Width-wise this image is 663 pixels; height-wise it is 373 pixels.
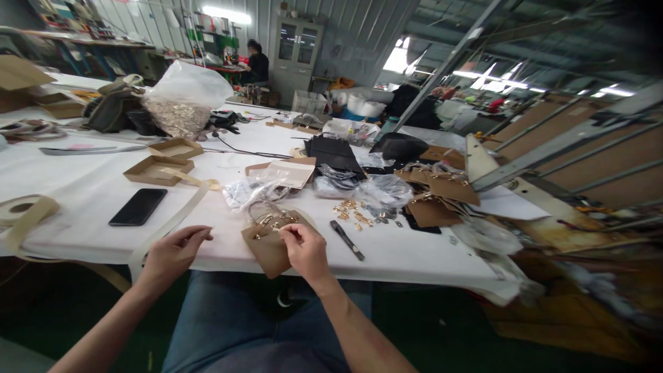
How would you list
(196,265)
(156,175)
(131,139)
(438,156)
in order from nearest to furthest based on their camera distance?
(196,265) < (156,175) < (131,139) < (438,156)

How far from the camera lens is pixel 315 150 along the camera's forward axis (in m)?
0.843

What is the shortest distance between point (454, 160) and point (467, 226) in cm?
93.0

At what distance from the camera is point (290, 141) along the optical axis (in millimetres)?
951

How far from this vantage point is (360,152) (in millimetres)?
1108

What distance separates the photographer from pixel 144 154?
20.75 inches

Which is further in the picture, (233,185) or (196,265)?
(233,185)

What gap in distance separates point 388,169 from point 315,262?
74.9cm

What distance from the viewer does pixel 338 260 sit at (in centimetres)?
48.4

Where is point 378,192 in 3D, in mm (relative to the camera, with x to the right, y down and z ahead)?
(168, 29, 680)

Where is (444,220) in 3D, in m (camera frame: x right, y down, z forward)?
(0.429, 0.176, 0.762)

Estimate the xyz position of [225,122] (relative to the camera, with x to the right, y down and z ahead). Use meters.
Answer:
(-0.677, -0.546, 0.937)

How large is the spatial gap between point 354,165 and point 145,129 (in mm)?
1008

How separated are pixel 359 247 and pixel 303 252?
261mm

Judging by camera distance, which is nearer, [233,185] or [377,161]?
[233,185]

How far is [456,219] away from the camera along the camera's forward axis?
79.1 cm

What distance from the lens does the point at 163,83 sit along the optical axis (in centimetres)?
58.3

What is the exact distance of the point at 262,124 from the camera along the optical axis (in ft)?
3.515

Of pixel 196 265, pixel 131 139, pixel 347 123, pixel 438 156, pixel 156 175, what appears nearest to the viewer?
pixel 196 265

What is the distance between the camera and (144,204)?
0.395 metres

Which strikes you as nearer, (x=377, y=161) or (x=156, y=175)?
(x=156, y=175)

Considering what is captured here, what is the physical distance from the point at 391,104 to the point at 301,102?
2.008m

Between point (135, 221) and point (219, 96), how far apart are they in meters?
0.813
